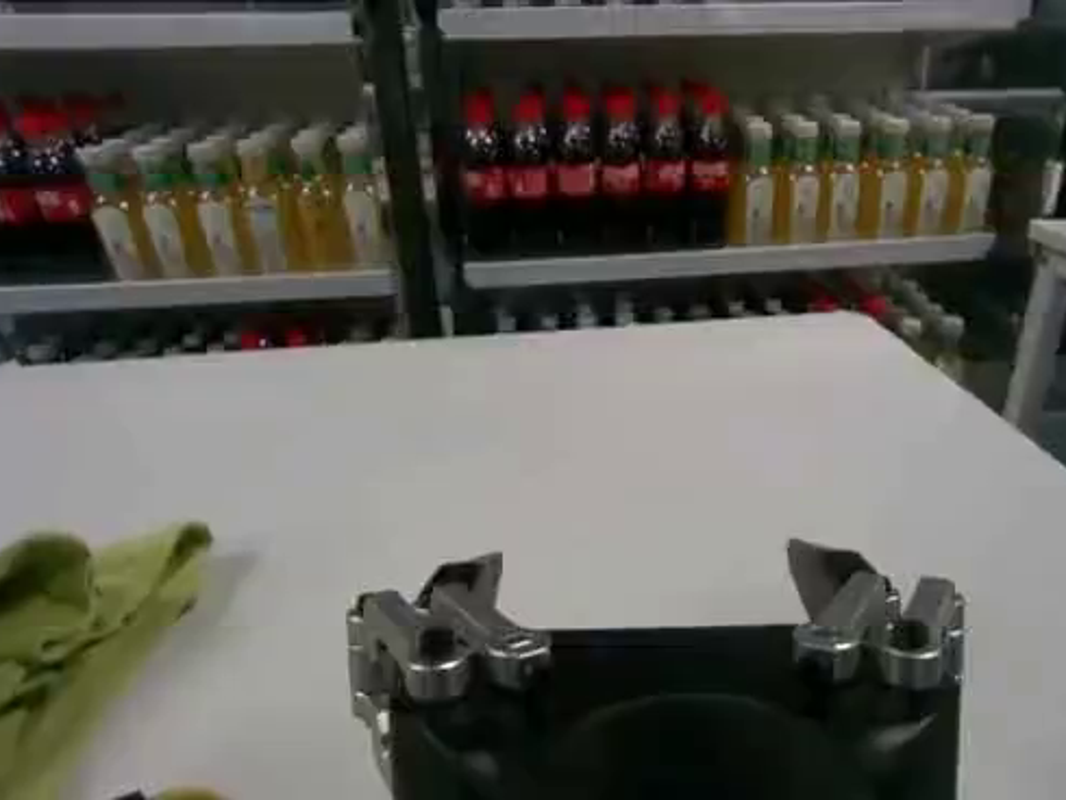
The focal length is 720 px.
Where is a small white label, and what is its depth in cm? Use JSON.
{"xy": [162, 222], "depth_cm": 107.5}
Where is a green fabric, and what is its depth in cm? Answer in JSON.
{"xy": [46, 622], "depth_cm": 32.8}
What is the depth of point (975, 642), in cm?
33.2
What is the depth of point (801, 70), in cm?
139.5
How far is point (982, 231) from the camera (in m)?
1.228
